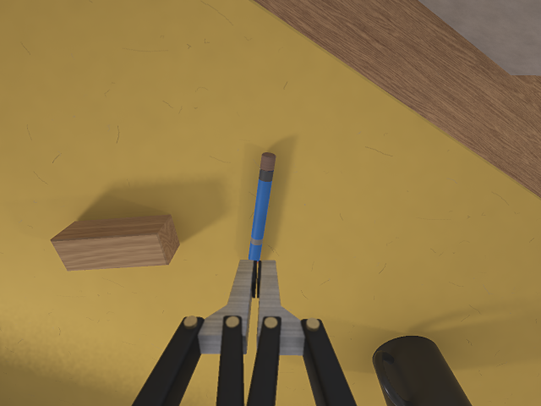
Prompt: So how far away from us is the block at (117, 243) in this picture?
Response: 23.4 cm

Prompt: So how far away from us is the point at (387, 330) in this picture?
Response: 33.0 cm

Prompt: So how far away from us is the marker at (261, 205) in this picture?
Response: 24.0 cm

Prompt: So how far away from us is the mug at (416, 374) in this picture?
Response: 29.5 cm

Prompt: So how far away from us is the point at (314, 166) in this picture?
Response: 23.5 cm

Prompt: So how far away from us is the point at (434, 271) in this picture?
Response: 28.7 cm

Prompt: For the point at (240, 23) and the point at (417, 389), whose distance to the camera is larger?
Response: the point at (417, 389)

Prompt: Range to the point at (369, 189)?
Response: 24.4 cm

